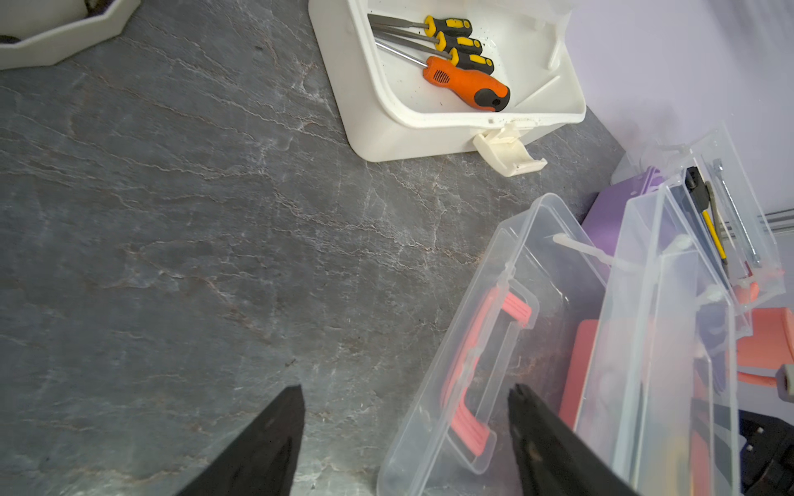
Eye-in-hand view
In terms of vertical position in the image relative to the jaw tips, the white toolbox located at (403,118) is further up.
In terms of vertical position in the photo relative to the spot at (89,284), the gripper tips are further down.
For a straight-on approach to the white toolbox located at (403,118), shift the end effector 0 centimeters to the right and 8 centimeters up.
